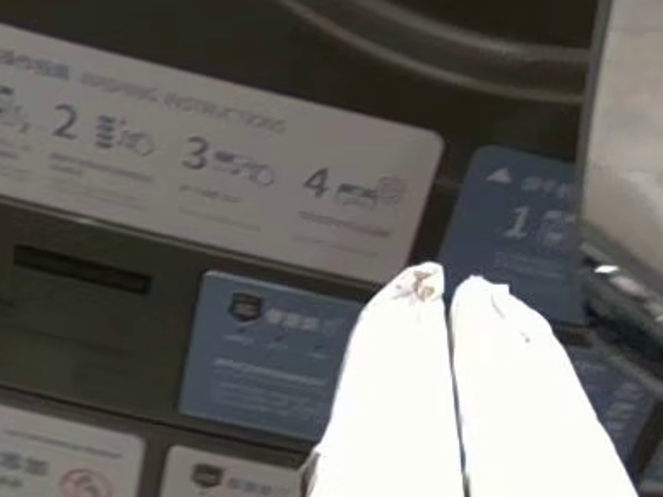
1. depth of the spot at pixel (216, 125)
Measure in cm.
About 58.8 cm.
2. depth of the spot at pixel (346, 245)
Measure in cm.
About 62.0 cm.
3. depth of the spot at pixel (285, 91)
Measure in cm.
About 57.8 cm.
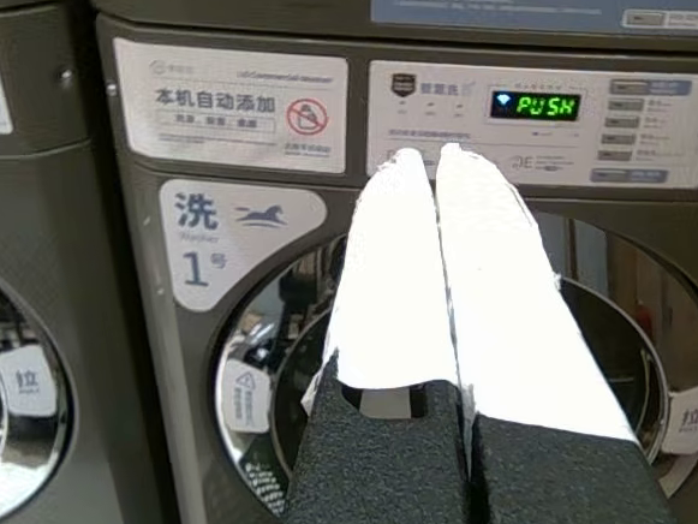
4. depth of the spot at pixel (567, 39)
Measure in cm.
About 57.1 cm.
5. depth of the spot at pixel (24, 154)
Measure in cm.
About 70.1 cm.
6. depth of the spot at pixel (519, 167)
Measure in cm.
About 64.0 cm.
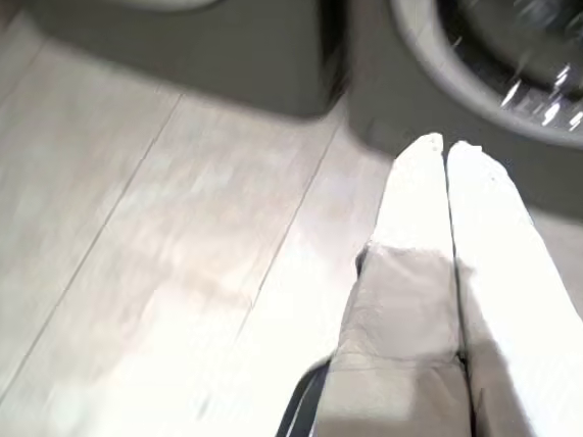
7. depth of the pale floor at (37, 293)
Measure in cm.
About 128.0 cm.
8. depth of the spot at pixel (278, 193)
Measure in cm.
About 133.2 cm.
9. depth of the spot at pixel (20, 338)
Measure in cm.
About 124.9 cm.
